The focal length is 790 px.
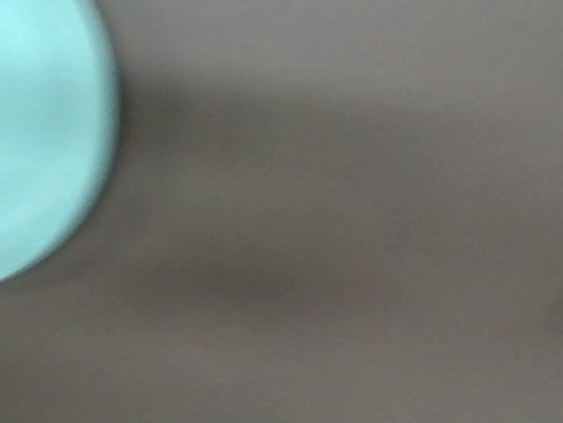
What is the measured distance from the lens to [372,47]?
1.236ft

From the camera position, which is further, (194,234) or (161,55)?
(194,234)

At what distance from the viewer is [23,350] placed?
41.1 centimetres

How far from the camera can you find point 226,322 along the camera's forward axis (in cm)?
41.4

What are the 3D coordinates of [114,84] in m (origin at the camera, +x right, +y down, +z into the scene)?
(-0.080, -0.061, 0.373)

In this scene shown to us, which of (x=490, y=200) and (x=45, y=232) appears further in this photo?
(x=490, y=200)

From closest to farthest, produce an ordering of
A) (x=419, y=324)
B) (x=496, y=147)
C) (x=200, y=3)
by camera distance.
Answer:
(x=200, y=3) < (x=496, y=147) < (x=419, y=324)

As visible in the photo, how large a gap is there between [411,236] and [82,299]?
0.564 ft

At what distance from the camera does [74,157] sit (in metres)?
0.37

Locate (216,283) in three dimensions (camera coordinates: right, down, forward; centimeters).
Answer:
(-3.4, 3.7, 40.7)

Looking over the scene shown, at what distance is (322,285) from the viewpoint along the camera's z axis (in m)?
0.41

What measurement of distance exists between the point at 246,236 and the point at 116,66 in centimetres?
10.7

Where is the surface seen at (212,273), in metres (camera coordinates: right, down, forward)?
(-0.036, 0.031, 0.405)

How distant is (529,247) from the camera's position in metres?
0.41

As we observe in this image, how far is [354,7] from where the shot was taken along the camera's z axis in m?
0.37

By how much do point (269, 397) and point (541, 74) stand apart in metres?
0.22

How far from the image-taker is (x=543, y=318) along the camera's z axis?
0.43m

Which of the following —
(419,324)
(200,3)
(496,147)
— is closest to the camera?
(200,3)

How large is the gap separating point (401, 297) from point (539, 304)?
74 millimetres

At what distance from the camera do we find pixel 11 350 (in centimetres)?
41.0

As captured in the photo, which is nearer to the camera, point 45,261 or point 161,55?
point 161,55

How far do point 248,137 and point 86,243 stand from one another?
9.8 centimetres

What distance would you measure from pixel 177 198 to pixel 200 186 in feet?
0.04
